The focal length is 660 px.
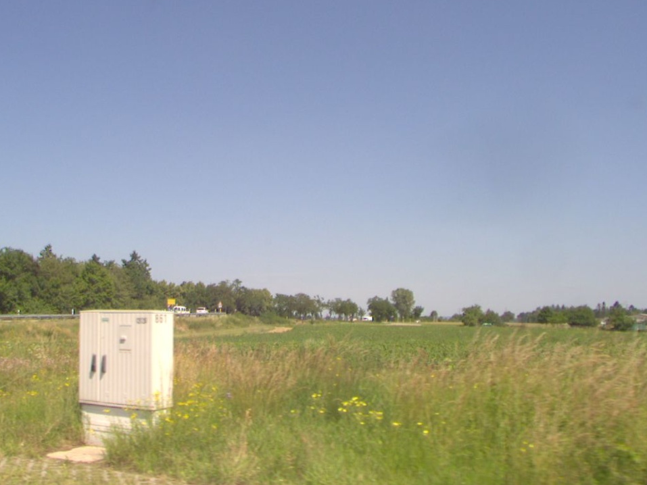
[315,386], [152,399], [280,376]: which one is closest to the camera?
[152,399]

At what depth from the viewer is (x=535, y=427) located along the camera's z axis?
21.3 feet

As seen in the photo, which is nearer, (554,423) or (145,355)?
(554,423)

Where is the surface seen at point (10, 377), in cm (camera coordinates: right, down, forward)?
(-465, 191, 919)

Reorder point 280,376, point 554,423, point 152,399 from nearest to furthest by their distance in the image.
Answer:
point 554,423
point 152,399
point 280,376

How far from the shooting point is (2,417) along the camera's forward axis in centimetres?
742

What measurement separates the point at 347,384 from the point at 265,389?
1.06 m

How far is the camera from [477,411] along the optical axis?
23.9 ft

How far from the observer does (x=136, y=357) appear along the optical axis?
23.7ft

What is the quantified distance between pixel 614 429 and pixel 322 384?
306 centimetres

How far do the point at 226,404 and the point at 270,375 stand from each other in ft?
4.00

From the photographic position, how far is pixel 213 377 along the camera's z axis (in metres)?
8.77

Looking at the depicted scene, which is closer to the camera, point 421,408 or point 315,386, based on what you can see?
point 421,408

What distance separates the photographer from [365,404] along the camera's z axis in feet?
25.7

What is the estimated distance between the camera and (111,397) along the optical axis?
7295 mm

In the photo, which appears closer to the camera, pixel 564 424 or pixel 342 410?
pixel 564 424

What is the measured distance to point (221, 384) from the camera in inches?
335

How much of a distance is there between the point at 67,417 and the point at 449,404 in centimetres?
443

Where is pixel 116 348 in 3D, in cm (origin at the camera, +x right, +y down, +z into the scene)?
(-238, 116, 734)

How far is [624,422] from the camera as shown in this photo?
18.7 ft

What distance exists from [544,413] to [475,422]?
1.98 feet

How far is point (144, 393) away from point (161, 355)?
45cm

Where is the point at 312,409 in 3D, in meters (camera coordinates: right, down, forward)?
(-0.13, 1.81, 7.44)
